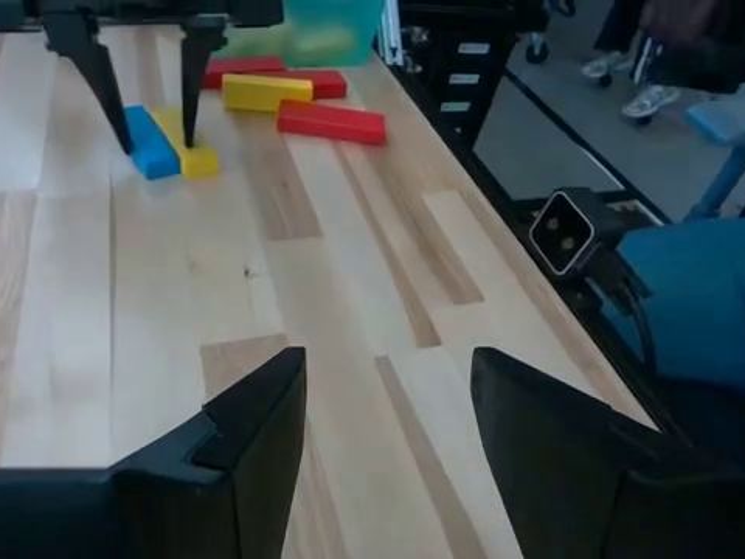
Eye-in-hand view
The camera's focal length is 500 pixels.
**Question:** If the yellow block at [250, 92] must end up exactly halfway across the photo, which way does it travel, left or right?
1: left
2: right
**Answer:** 2: right

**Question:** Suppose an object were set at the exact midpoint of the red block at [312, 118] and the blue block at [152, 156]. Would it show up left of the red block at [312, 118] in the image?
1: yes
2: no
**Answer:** 1: yes

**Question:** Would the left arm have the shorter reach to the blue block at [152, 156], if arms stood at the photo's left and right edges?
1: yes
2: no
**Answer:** 1: yes

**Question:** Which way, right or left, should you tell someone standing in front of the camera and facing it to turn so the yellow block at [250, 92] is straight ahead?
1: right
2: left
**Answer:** 1: right

